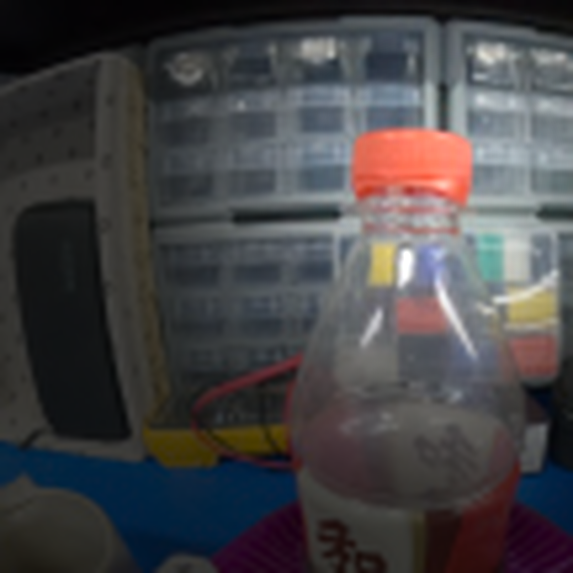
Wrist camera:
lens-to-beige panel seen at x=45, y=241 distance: 35.5 cm
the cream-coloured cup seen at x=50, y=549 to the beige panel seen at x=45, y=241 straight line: 25.4 cm
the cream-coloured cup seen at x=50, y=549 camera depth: 17.8 cm
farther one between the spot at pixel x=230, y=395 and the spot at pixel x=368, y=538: The spot at pixel x=230, y=395
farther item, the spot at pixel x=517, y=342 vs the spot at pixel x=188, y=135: The spot at pixel x=188, y=135
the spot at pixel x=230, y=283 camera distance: 43.9 cm
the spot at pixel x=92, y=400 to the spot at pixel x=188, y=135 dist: 25.3 cm
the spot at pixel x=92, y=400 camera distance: 38.7 cm
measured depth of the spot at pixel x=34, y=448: 41.1 cm
